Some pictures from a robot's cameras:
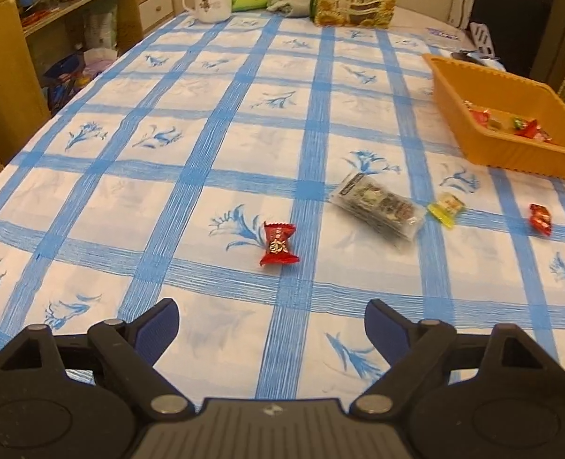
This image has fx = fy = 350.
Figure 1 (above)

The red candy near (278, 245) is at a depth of 28.2 centimeters.
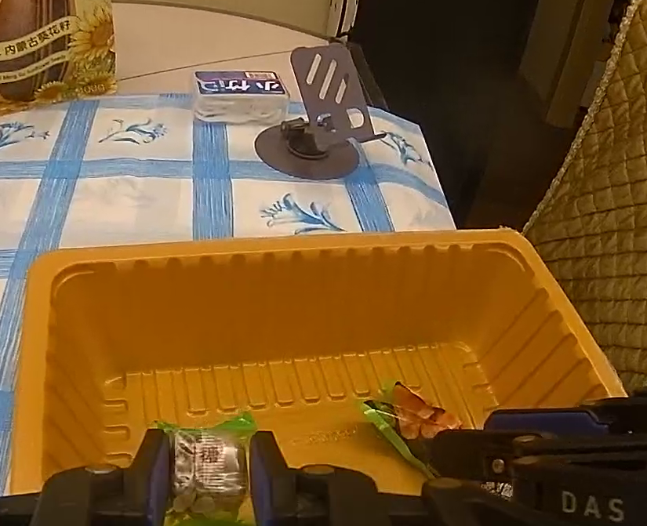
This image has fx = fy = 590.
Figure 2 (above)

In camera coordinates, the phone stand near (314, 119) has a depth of 43.9 centimeters.
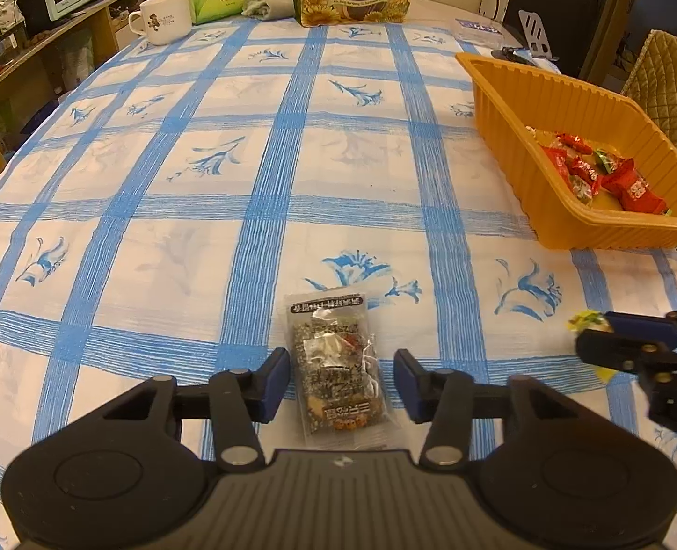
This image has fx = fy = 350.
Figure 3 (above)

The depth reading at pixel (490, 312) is 19.8 centimeters.
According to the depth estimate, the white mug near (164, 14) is 39.1 centimeters from the camera.
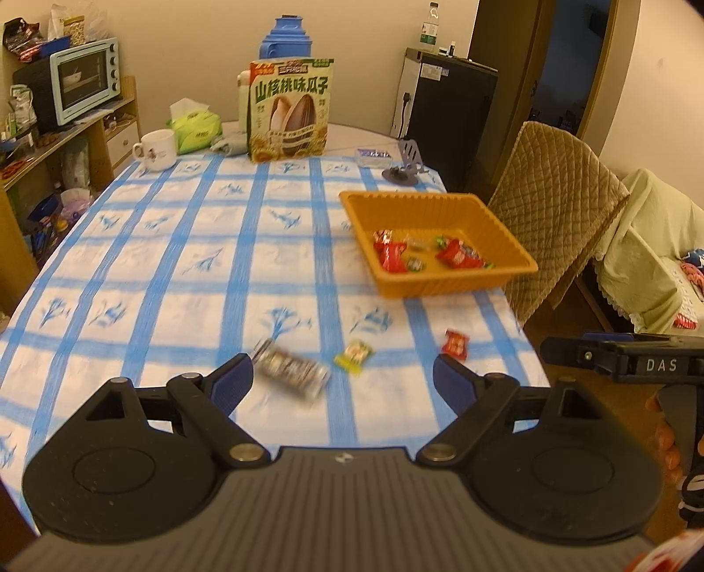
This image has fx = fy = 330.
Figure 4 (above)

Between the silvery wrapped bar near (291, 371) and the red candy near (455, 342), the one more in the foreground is the silvery wrapped bar.
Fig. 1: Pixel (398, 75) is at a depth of 53.8 centimeters.
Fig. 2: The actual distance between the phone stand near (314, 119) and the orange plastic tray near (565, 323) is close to 24.2 centimeters.
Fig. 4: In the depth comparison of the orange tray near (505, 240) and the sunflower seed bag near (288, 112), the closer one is the orange tray.
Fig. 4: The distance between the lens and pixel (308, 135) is 74.1 centimeters.
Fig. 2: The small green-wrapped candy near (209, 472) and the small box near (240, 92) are 42.8 centimeters apart.
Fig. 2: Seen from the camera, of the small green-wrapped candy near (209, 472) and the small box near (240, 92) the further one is the small box.
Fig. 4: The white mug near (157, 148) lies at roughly 63.2 centimeters from the camera.
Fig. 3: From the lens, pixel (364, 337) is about 16.6 centimeters away.
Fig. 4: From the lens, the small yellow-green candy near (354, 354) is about 37.1 centimeters away.
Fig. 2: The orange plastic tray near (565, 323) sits 29.7 centimeters from the camera.
